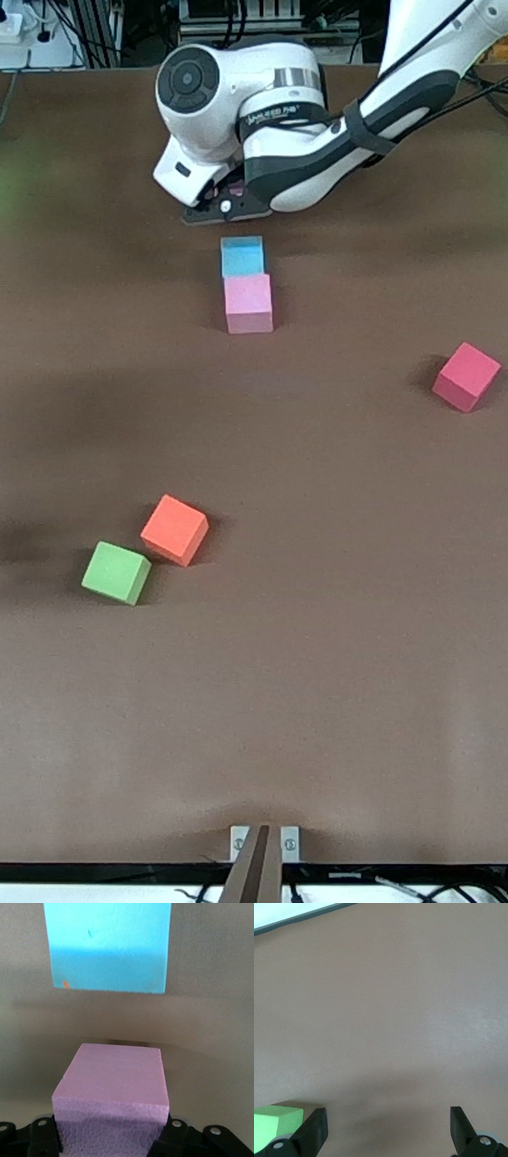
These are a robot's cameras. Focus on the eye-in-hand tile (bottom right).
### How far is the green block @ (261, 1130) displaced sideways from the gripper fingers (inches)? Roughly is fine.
Left by 7 in.

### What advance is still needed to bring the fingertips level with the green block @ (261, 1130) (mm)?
Roughly 104 mm.

